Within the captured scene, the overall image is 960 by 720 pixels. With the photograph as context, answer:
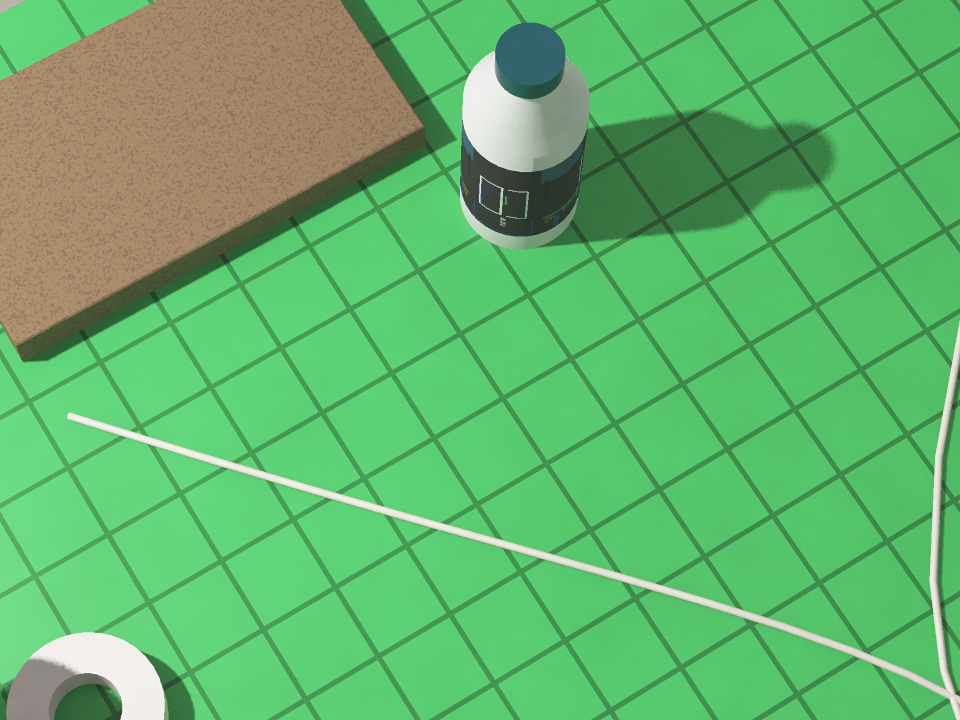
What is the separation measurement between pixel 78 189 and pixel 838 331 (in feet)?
1.180

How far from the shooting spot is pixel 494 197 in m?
1.218

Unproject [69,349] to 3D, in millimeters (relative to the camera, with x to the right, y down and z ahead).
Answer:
(-190, -5, 1243)

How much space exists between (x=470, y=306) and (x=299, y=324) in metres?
0.080

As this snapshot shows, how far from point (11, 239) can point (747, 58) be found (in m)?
0.363

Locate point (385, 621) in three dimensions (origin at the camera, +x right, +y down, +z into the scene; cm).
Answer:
(-4.2, 11.7, 120.0)

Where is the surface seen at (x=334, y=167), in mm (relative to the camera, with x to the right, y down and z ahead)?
(-68, -90, 1255)

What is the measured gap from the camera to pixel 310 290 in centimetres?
125.6

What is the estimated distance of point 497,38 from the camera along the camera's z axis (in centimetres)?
130.5

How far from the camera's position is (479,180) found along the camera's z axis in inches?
47.74

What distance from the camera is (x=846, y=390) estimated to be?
124.4 cm

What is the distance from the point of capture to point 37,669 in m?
1.170

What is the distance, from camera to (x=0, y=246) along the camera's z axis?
1.238 m

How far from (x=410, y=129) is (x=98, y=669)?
0.292 meters

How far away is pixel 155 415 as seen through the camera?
1232mm

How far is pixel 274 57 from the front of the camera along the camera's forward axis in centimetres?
127.5

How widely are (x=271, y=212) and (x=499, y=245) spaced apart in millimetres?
108

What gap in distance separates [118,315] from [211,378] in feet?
0.177
